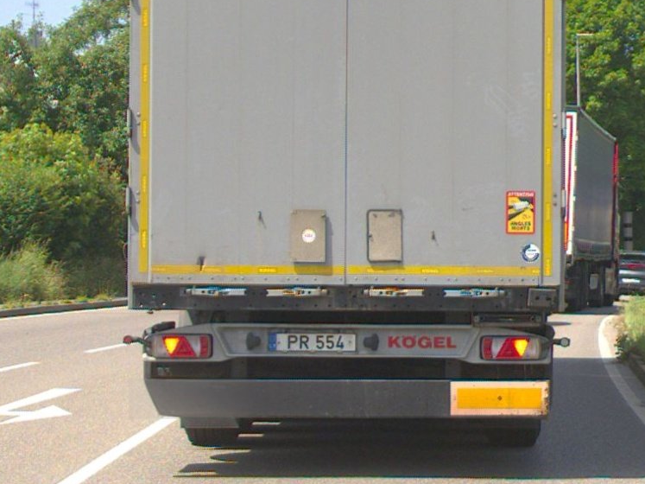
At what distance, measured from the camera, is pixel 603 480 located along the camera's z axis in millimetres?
17451

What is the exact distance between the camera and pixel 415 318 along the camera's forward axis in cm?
2036

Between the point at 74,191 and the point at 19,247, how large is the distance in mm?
1600

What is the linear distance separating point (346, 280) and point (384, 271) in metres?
0.23

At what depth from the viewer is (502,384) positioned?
56.5 ft

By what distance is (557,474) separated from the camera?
17898mm

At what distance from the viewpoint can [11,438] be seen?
20.8 m

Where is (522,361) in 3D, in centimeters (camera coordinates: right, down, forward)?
(115, 69, 1699)

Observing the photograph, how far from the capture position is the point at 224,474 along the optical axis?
17.7 metres

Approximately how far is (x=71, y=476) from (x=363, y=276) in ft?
7.15

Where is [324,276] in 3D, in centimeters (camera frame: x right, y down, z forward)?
(1, 19, 1687)

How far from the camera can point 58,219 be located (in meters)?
57.1

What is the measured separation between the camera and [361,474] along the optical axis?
17818 mm

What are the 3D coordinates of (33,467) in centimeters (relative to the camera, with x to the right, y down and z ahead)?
(-175, 135, 1795)

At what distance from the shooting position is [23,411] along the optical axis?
77.4ft

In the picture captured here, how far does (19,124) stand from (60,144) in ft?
25.2

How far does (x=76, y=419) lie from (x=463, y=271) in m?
6.44
